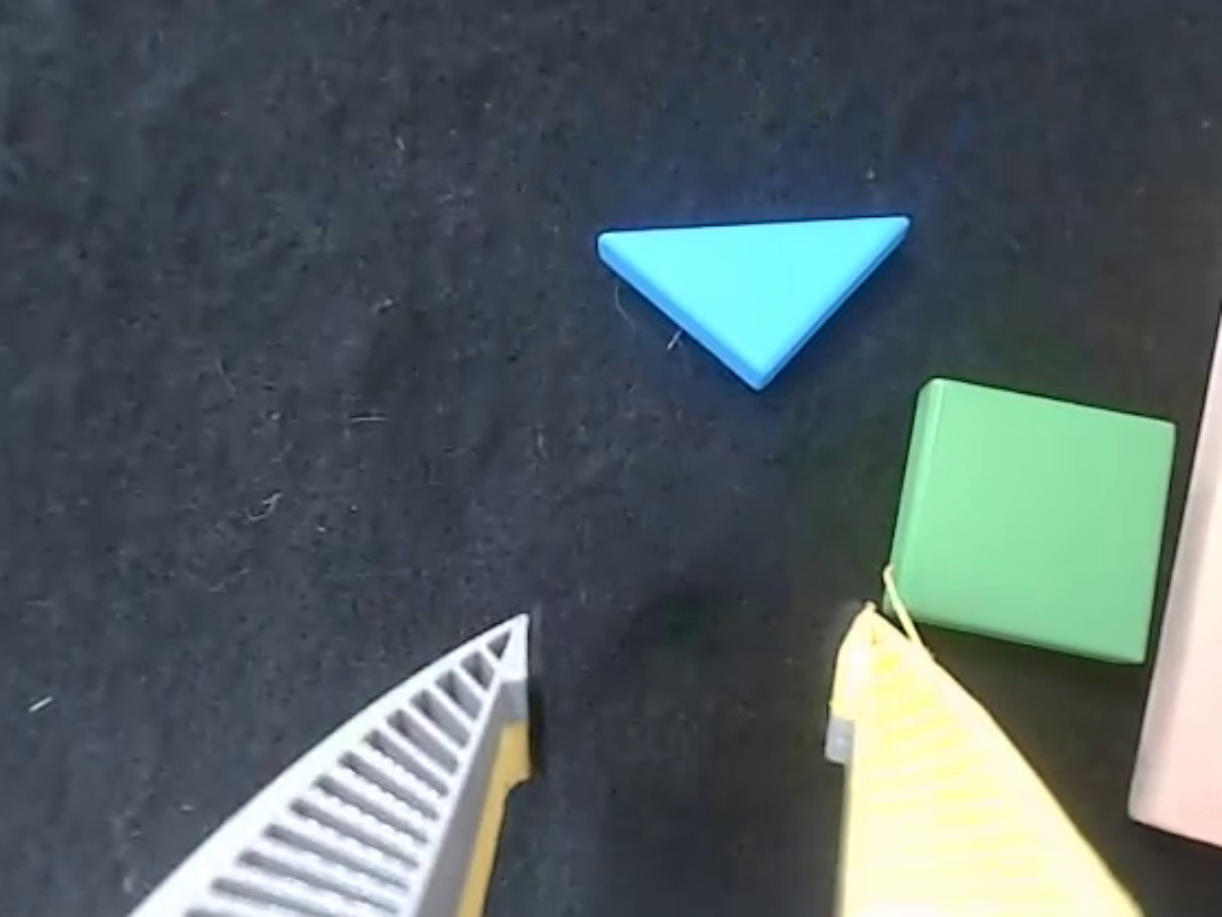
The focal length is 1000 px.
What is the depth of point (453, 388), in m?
0.162
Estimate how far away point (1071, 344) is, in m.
0.155
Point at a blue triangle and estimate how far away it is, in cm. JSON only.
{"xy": [759, 289], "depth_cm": 15.3}
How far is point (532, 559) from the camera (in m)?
0.156
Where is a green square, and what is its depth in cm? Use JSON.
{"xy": [1034, 517], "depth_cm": 14.2}
